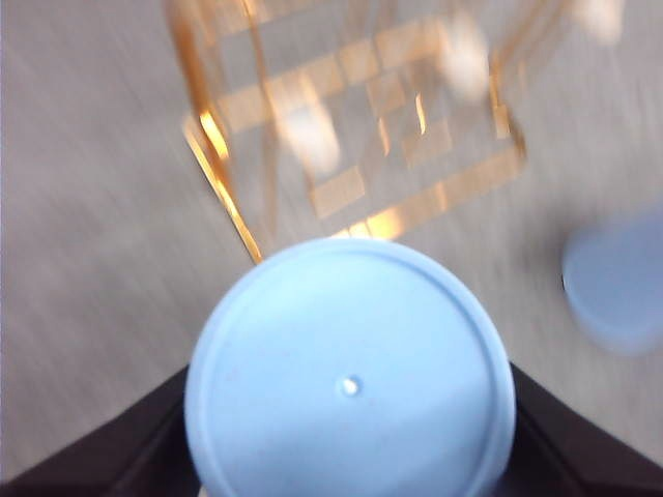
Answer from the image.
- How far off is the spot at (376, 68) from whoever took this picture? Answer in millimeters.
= 390
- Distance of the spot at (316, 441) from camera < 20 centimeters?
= yes
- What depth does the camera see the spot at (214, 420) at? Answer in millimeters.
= 75
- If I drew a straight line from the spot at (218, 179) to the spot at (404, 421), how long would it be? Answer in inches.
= 11.6
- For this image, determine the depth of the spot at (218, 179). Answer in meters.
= 0.343
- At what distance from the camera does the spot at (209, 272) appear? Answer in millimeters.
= 322
